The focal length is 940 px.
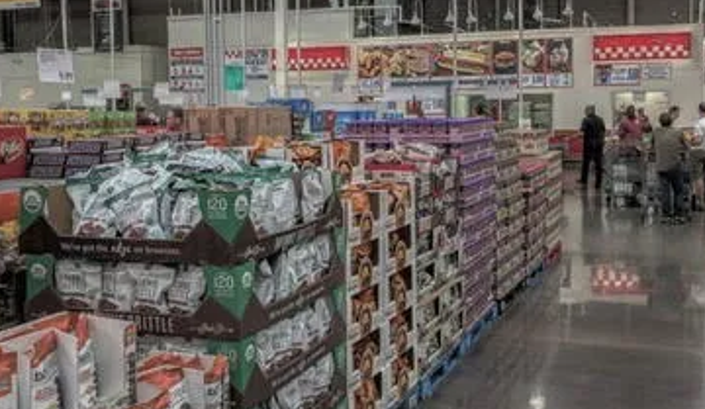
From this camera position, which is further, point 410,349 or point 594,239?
point 594,239

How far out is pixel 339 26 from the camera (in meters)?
22.4

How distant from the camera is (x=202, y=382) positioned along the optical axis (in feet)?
11.0

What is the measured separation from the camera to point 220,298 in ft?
11.7

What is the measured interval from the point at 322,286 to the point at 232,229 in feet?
3.12

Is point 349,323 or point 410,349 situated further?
point 410,349

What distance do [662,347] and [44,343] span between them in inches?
230

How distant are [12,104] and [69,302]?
2436 centimetres

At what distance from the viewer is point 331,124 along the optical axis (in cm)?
990

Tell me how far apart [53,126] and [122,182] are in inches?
346

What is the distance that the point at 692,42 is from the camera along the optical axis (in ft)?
65.5

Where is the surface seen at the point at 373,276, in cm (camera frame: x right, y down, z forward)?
(11, 41, 530)

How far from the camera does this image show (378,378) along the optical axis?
5464 millimetres

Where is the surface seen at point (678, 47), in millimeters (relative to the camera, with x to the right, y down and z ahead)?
(6834, -3295, 20002)

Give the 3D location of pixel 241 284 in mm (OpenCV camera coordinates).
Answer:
(-422, 305, 3566)

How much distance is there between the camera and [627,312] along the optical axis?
876 cm

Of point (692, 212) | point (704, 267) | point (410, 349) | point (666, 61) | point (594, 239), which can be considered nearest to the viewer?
point (410, 349)

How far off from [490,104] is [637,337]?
15.2m

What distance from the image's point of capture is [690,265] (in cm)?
1113

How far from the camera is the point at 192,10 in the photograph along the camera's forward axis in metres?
28.7

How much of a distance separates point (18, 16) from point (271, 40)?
36.9ft

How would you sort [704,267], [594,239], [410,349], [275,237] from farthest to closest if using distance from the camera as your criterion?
[594,239]
[704,267]
[410,349]
[275,237]

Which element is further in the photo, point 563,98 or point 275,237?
point 563,98
